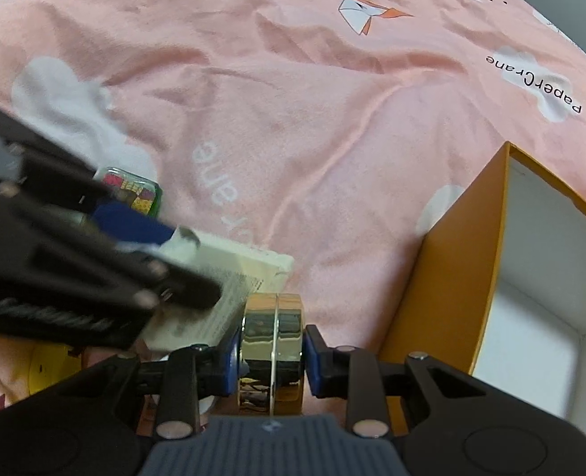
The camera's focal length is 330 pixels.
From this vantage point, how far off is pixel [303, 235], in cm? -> 22.2 centimetres
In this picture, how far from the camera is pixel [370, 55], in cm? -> 28.8 centimetres
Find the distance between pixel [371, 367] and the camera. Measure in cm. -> 8.3 centimetres
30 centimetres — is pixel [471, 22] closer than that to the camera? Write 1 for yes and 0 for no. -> 0
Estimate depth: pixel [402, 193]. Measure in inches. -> 9.5 inches
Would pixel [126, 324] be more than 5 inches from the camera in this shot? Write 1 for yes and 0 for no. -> 0
